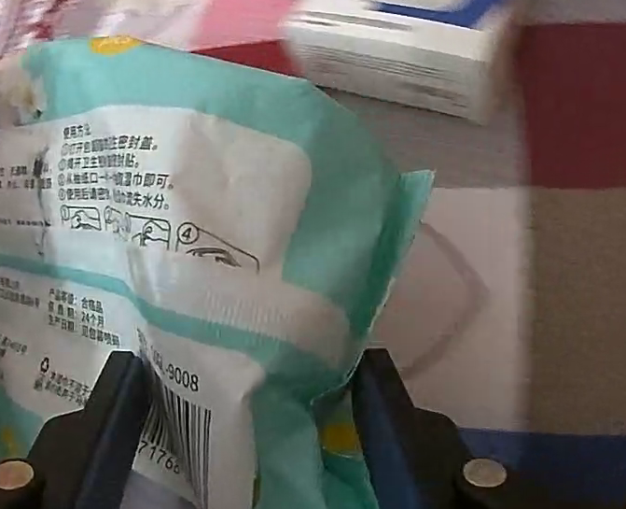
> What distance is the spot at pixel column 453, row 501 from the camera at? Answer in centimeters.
7.8
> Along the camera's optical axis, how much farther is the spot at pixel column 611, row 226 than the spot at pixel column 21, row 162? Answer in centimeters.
2.8
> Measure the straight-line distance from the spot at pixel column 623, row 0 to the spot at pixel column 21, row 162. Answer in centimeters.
23.0
